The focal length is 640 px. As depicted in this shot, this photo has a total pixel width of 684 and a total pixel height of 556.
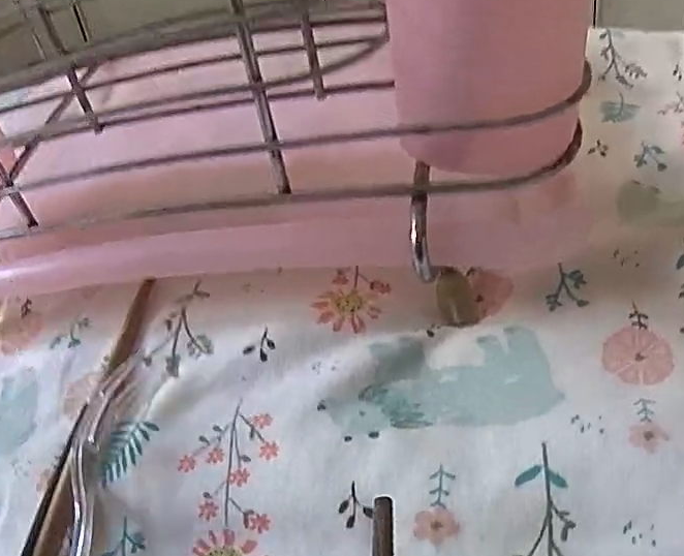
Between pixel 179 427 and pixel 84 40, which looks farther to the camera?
pixel 84 40

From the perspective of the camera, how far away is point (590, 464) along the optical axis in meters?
0.149

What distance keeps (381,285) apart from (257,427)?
0.212 ft

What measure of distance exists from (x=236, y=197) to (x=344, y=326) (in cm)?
5.2

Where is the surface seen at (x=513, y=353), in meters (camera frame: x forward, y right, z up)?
(0.182, 0.050, -0.021)

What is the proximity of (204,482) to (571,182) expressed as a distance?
13.8 cm

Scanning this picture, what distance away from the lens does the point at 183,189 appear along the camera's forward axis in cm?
20.2

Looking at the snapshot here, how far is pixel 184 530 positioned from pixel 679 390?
0.470 ft

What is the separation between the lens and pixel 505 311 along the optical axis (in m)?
0.195

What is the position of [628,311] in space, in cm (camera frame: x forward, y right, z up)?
(18.6, 8.9, -0.7)

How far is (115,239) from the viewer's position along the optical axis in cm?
20.0

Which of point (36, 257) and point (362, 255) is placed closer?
point (362, 255)

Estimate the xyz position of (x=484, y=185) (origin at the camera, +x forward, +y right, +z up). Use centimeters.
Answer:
(17.7, 3.9, 2.7)

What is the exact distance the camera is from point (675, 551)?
12.8cm

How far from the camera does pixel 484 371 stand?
0.585 ft

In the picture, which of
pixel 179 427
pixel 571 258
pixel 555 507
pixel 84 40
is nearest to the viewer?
pixel 555 507

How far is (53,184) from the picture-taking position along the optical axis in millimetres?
201

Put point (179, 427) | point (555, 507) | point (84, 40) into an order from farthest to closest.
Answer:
point (84, 40) > point (179, 427) > point (555, 507)

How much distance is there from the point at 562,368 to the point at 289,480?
83 mm

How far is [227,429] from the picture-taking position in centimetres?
17.6

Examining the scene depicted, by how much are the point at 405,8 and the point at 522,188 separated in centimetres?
6.1

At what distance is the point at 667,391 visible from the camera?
0.530 feet

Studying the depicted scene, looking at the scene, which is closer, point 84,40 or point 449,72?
point 449,72
